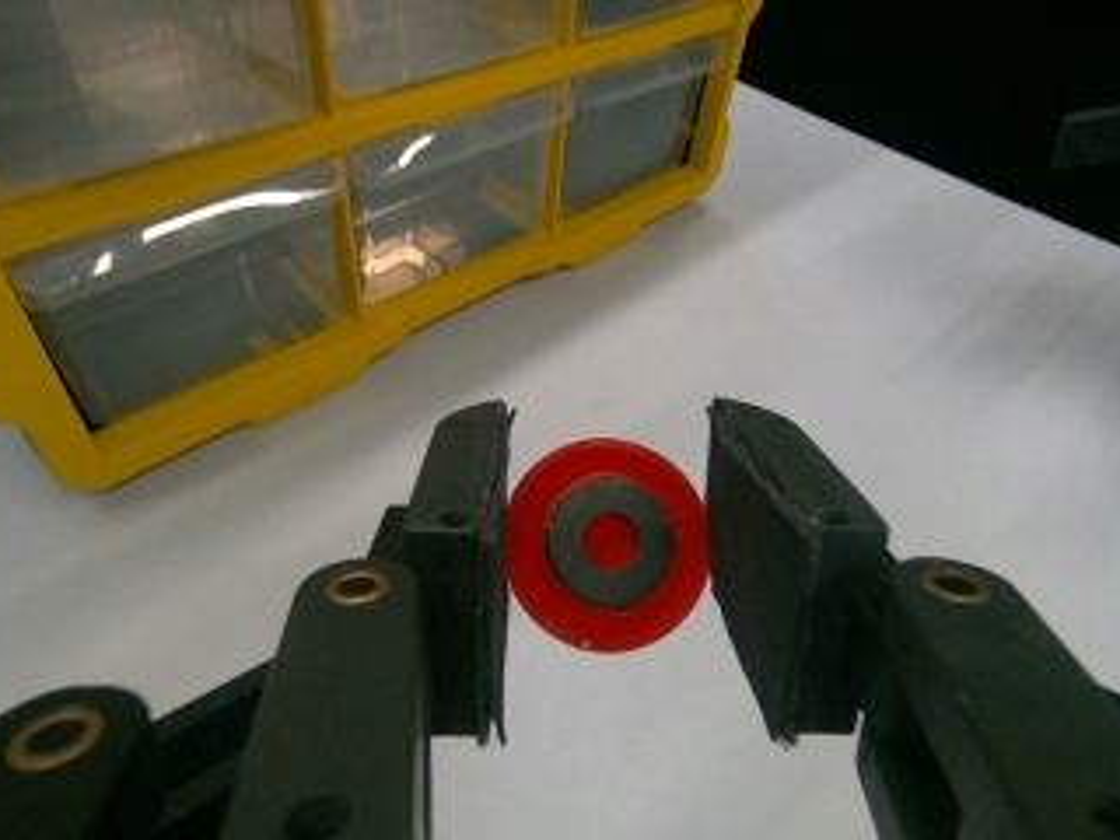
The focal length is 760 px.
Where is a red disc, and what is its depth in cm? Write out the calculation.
Location: (586, 624)
Edges: (607, 439), (607, 649)
Size in pixels = 649 - 439 = 210 px
True size ≈ 2.4 cm
Distance from the camera = focal length · true size / size in pixels = 760 · 2.4 / 210 = 8.7 cm
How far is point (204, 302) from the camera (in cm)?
29.0
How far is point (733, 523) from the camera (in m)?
0.09
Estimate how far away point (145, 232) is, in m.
0.25
